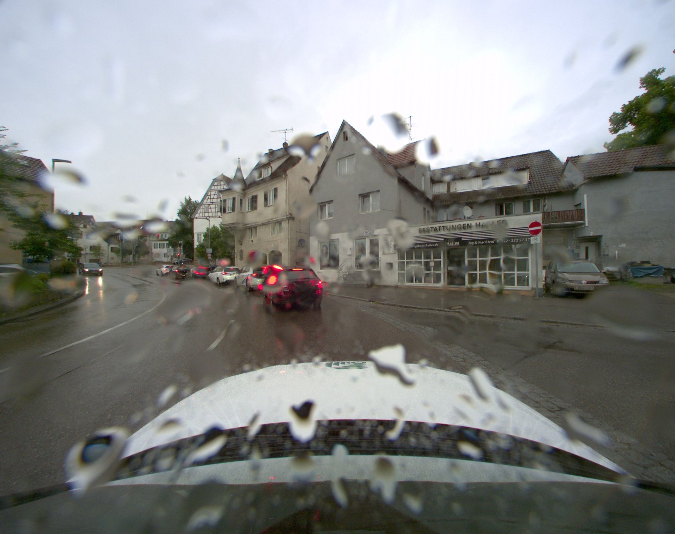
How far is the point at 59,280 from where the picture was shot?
12.3 m

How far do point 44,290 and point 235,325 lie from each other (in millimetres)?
10973

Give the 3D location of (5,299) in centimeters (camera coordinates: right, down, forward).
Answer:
(-1160, 115, 871)

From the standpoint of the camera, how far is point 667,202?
52.9 ft

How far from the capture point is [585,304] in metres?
9.32

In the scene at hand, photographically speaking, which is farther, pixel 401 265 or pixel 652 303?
pixel 401 265

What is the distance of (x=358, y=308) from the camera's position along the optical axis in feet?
28.3

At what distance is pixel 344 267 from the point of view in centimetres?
1814

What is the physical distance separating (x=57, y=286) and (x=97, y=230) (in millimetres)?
84579

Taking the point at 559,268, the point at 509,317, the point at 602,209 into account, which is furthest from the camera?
the point at 602,209

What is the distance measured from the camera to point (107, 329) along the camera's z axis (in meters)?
6.54

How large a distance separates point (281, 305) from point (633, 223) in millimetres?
23499

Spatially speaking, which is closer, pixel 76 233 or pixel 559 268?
pixel 559 268

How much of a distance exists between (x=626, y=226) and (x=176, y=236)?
83923 millimetres

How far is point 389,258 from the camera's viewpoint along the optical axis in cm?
1608

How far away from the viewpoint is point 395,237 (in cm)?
1584

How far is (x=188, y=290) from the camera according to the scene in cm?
1604

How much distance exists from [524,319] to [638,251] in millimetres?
17752

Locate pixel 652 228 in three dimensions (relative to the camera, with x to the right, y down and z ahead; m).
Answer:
(20.21, -2.36, 16.45)

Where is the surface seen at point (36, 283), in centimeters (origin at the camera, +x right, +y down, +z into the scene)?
(-1264, 72, 1043)

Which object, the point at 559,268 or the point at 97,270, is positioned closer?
the point at 559,268

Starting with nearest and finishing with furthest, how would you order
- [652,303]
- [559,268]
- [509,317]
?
[509,317], [652,303], [559,268]

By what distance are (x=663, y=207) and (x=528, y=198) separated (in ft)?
23.6
